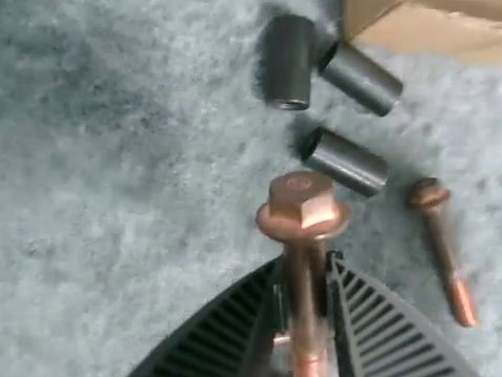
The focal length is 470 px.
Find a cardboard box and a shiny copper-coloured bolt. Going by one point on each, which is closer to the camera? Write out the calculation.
Cardboard box: at (489, 7), depth: about 23.2 cm
Shiny copper-coloured bolt: at (429, 196), depth: about 20.9 cm
Depths: 20.9 < 23.2
Closer: shiny copper-coloured bolt
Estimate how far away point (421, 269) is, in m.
0.220
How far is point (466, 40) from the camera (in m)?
0.194
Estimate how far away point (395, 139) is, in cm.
21.6
